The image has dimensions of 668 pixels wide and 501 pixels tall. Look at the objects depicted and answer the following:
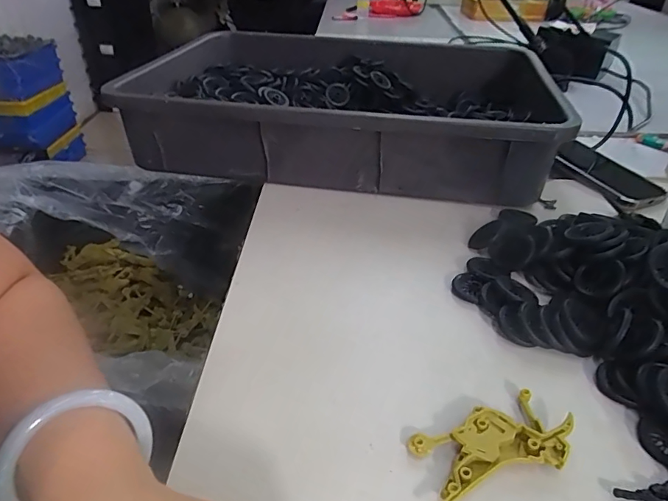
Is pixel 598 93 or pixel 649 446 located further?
pixel 598 93

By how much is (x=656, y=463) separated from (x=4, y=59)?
7.759 ft

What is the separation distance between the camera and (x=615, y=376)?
315mm

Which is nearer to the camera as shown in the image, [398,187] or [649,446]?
[649,446]

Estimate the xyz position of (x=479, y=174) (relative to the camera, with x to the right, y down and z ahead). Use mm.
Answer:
(151, -79, 489)

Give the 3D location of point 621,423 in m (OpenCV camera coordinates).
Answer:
(0.184, 0.110, 0.300)

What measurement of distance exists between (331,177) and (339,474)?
0.337 metres

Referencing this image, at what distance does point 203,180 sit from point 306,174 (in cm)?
29.0

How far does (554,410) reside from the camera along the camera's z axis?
0.315 metres

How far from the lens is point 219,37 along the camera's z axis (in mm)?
803

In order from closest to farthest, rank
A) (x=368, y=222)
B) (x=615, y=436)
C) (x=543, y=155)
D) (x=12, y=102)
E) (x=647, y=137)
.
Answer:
(x=615, y=436), (x=543, y=155), (x=368, y=222), (x=647, y=137), (x=12, y=102)

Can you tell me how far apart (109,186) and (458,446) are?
2.205ft

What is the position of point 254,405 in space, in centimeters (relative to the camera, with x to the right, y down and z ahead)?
(-5.2, 10.1, 30.5)

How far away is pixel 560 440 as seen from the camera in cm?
27.4

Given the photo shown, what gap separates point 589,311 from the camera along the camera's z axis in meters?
0.351

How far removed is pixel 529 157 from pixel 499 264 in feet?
0.401

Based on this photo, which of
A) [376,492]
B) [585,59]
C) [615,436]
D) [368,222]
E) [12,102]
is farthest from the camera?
[12,102]

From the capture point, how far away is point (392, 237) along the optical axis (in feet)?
1.598

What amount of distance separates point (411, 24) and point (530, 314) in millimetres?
1499

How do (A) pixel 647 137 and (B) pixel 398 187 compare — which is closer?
(B) pixel 398 187

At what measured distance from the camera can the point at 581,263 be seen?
385mm

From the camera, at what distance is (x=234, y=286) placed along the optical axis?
1.330ft

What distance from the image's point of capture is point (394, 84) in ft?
2.370
